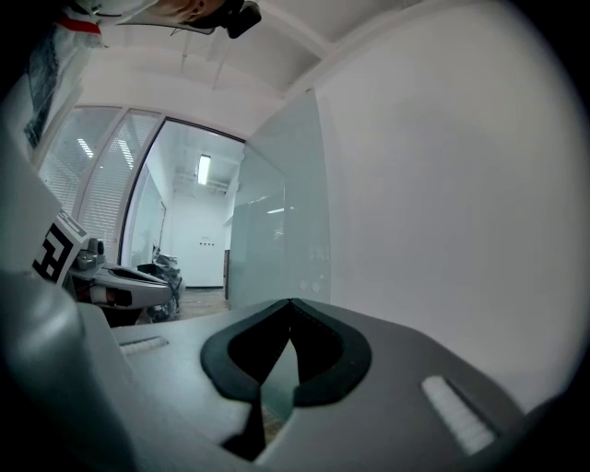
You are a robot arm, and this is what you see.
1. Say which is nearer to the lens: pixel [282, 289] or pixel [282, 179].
Pixel [282, 289] is in front.
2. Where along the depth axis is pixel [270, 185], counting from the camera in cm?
It's roughly 78.1 cm from the lens.
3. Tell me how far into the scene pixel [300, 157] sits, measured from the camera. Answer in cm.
I'd estimate 65.7 cm.
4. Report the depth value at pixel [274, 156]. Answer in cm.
Around 80.6 cm.
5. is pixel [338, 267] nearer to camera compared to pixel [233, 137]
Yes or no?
yes
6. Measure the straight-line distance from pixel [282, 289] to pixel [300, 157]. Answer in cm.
Around 65.2 cm, point to point.
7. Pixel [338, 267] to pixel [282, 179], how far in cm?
Roughly 52.5 cm.
